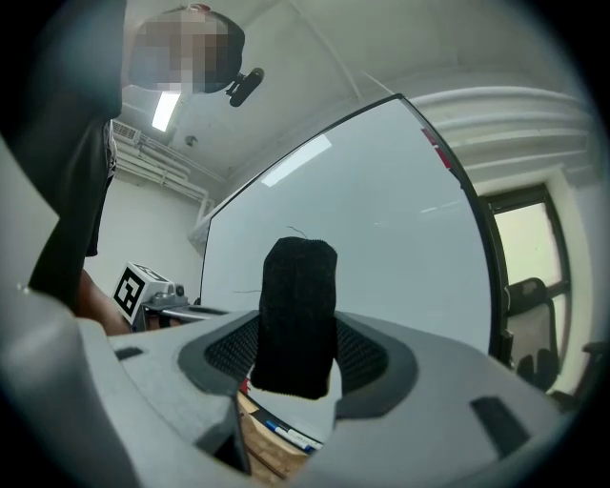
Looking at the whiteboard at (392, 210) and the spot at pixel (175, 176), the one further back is the spot at pixel (175, 176).
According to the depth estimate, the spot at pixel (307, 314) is 9 cm from the camera.
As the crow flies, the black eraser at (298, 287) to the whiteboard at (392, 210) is 26 cm.
